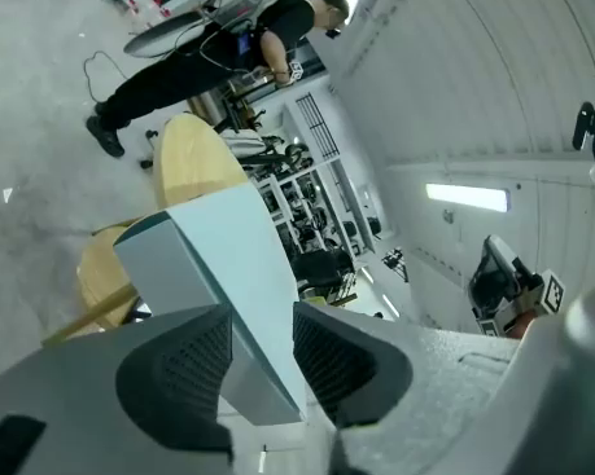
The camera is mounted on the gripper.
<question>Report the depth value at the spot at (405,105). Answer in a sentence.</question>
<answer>I'd estimate 2.5 m.</answer>
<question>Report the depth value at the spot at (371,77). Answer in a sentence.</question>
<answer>I'd estimate 2.8 m.</answer>
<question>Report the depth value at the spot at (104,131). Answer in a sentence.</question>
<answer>I'd estimate 0.8 m.</answer>
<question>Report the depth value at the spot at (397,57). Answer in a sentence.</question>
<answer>I'd estimate 2.0 m.</answer>
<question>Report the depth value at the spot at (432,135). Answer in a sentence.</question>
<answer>I'd estimate 2.4 m.</answer>
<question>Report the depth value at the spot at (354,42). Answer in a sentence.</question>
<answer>I'd estimate 2.4 m.</answer>
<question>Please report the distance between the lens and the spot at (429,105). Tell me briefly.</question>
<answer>2.1 m or so.</answer>
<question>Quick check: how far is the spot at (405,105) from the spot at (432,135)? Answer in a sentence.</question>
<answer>It comes to 0.7 m.</answer>
